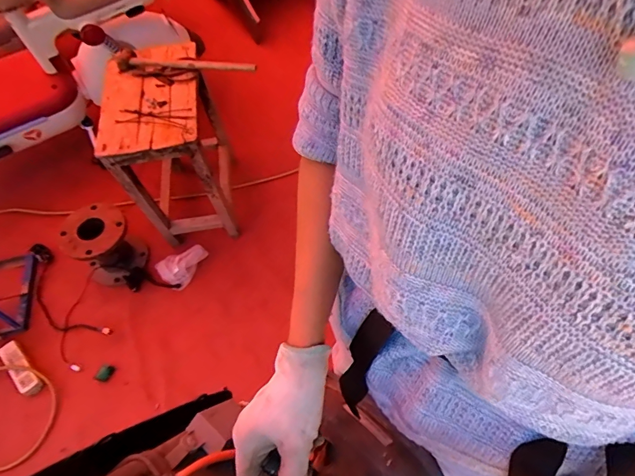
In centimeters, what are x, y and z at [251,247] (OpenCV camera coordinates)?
(-21.8, 3.3, 140.7)

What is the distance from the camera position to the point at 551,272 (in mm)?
167

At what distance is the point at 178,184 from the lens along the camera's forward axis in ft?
5.051

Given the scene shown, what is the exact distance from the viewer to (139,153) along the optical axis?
1042 mm

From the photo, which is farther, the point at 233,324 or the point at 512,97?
the point at 233,324

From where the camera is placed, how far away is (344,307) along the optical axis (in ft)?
1.257

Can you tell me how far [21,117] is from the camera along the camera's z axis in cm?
152.0

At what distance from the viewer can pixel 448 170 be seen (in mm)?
184

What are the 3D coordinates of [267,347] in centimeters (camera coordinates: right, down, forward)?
(-14.4, 31.8, 122.9)

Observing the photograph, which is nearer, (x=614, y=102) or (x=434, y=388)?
(x=614, y=102)

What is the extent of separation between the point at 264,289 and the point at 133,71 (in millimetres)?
716

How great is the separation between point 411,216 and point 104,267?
1.445 m

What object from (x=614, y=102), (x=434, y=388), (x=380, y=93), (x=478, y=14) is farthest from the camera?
(x=434, y=388)

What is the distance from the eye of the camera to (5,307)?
4.462 feet

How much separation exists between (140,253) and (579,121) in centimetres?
150.5

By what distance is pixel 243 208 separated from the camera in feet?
4.843

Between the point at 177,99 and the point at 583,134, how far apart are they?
1101mm

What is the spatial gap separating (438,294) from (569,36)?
0.137m

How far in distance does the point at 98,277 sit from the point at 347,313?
4.216 ft

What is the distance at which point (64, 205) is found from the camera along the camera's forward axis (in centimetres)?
172.7

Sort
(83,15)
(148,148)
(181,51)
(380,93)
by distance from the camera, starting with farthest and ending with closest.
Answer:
(83,15), (181,51), (148,148), (380,93)

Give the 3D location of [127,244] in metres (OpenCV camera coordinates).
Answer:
(-0.659, 0.023, 1.480)

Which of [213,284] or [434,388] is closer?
[434,388]
